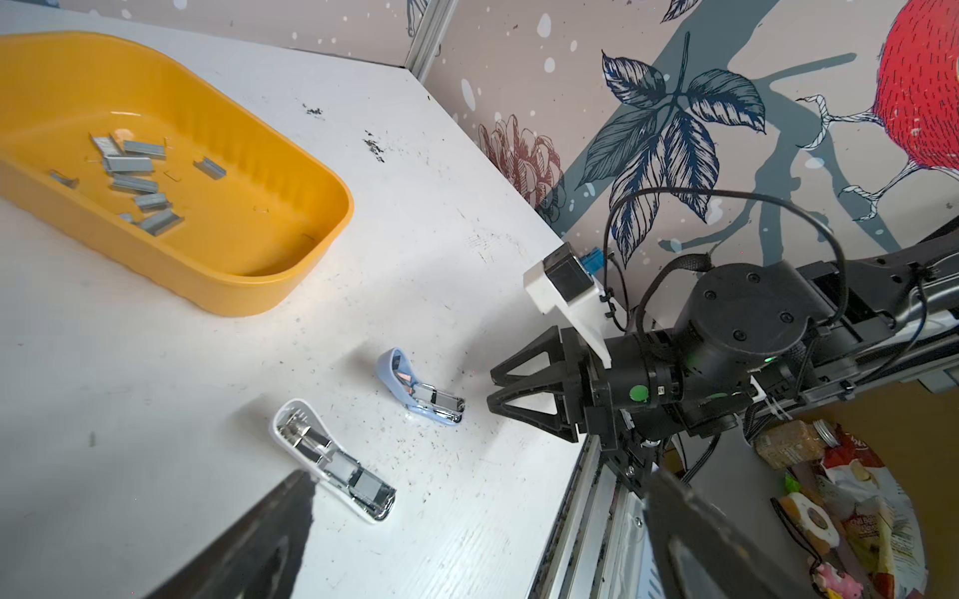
| end effector tip to the staples distance | 38cm |
| lateral correction for the white stapler located at column 332, row 461 | left: 10cm |
| gripper approach offset of the white stapler located at column 332, row 461 | 11cm |
| the blue stapler located at column 420, row 389 distance from fingertips | 23cm |
